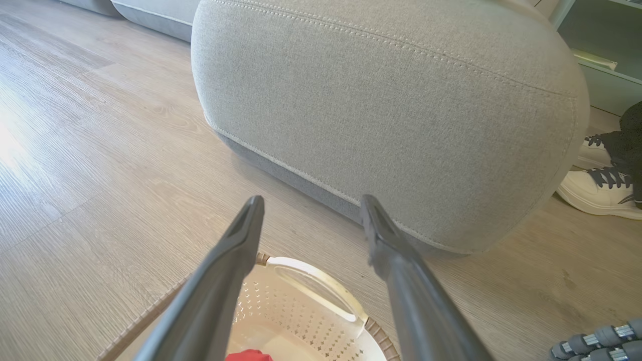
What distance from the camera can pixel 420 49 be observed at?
0.800 ft

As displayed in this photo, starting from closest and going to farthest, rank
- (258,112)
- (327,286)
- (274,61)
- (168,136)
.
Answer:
1. (327,286)
2. (274,61)
3. (258,112)
4. (168,136)

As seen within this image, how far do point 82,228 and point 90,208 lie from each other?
1.74 inches

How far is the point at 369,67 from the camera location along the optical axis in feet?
0.87

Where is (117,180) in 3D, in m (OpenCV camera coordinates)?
(-0.414, 0.015, 0.495)

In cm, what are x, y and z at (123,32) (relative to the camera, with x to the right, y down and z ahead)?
(-88.1, -63.5, 106.8)

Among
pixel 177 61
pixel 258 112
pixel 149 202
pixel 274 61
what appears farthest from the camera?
pixel 177 61

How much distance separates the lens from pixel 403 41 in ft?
0.82

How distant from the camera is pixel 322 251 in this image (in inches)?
17.33

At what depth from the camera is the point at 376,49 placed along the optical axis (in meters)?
0.26

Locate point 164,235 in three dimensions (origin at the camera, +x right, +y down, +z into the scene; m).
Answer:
(-0.269, 0.109, 0.424)

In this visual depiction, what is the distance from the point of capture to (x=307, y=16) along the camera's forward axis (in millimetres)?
285

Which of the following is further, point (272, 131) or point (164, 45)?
point (164, 45)

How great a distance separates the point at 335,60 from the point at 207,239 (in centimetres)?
35.6

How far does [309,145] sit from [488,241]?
0.27m

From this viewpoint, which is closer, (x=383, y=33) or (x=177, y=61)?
(x=383, y=33)

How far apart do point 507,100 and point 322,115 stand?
195mm

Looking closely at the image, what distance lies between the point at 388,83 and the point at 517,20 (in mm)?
188

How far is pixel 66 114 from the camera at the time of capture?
2.051ft

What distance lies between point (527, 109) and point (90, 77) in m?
1.12

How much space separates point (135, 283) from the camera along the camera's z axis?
1.189ft

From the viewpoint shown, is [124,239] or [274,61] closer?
[274,61]

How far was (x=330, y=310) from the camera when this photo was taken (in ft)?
0.80
